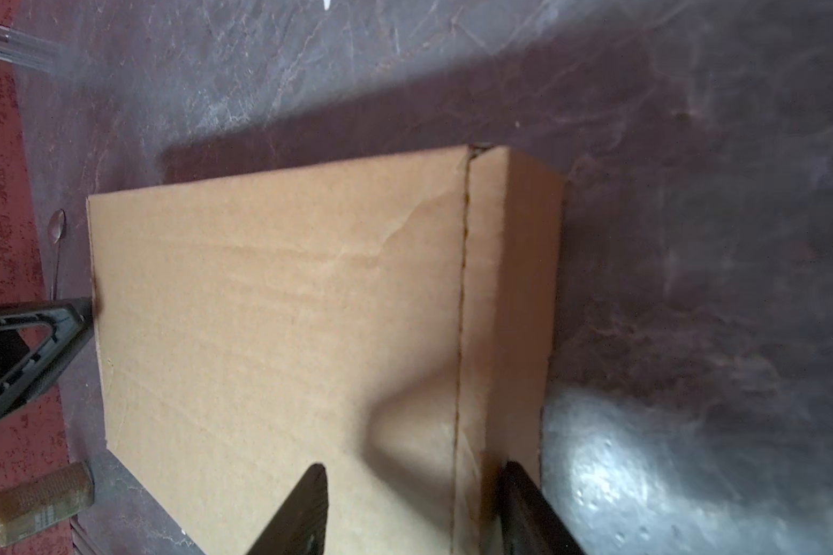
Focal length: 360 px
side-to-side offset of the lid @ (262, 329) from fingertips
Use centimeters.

Probably 5.0 cm to the left.

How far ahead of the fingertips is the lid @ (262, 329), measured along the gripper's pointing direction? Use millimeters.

Estimated 45 mm.

